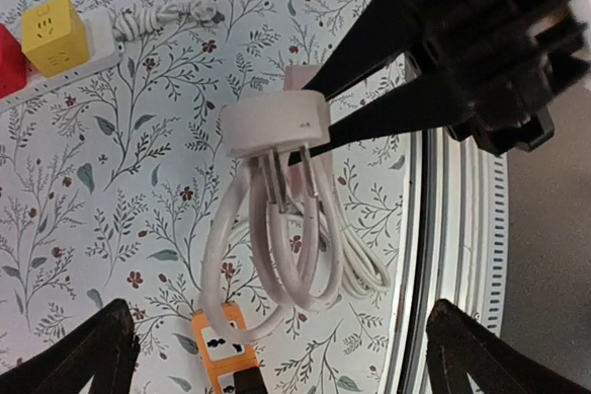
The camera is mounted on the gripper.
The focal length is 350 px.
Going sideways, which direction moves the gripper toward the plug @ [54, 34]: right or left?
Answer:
left
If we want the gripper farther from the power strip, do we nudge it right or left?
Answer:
right
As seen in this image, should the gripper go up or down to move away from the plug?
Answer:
down
